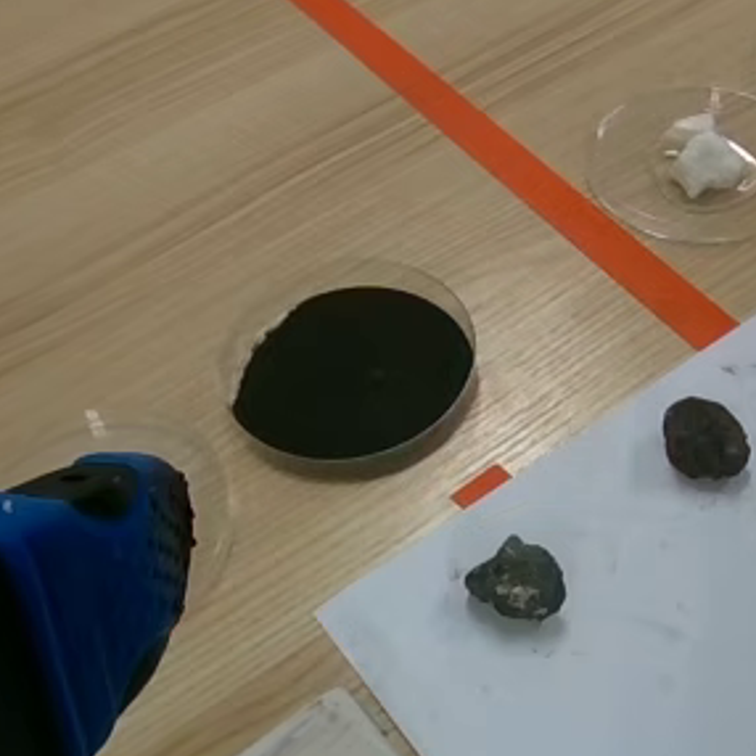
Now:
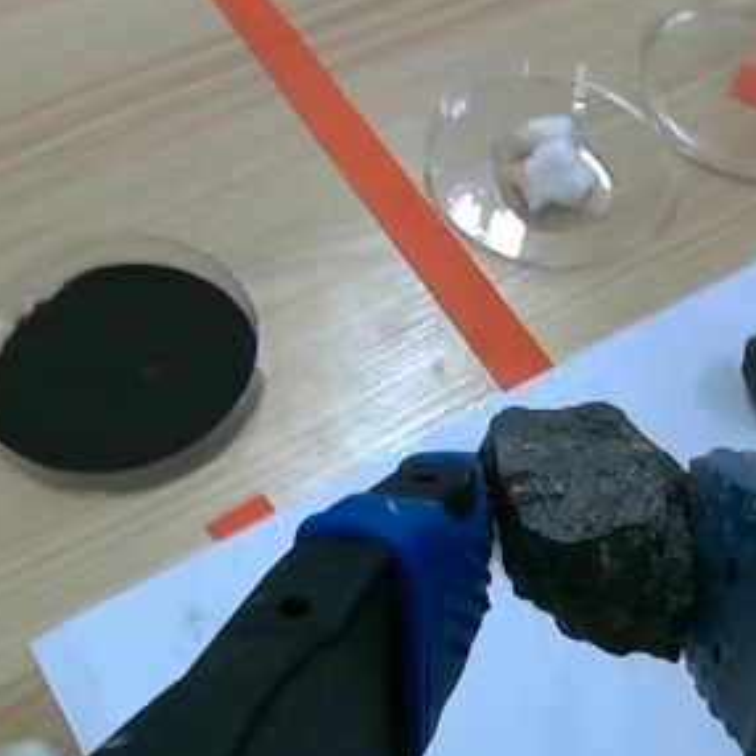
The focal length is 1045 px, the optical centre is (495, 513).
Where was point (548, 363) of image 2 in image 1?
[733, 322]
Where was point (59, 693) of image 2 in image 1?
[347, 651]
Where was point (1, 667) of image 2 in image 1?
[293, 635]
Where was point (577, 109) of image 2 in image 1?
[714, 109]
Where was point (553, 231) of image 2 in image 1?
[714, 212]
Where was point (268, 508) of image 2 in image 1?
[504, 476]
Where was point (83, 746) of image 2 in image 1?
[379, 693]
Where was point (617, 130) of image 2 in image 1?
[753, 122]
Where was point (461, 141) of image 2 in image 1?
[614, 150]
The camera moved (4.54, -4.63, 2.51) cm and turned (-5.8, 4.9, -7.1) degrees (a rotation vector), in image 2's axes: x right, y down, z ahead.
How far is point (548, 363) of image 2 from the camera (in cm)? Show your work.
In image 1: (733, 322)
Lens distortion: small
With the camera's turn undone = (733, 322) rotated by (5.8, -4.9, 7.1) degrees = (673, 241)
Disparity in x = 673 - 548 = 125 px
Pixels from centre = 673 - 495 = 178 px
Depth = (focal length · move right - pixels from centre · move ahead) / disparity = (1045 · 4.54 - 178 · 2.51) / 125 = (4744.3 - 446.78) / 125 = 4297.52 / 125 = 34.4 cm
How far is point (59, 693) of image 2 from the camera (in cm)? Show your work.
In image 1: (347, 651)
Lens distortion: small
With the camera's turn undone = (347, 651) rotated by (5.8, -4.9, 7.1) degrees = (246, 521)
Disparity in x = 246 - 59 = 187 px
Pixels from centre = 246 - 495 = -249 px
Depth = (focal length · move right - pixels from centre · move ahead) / disparity = (1045 · 4.54 - (-249) · 2.51) / 187 = (4744.3 - (-624.99)) / 187 = 5369.29 / 187 = 28.7 cm
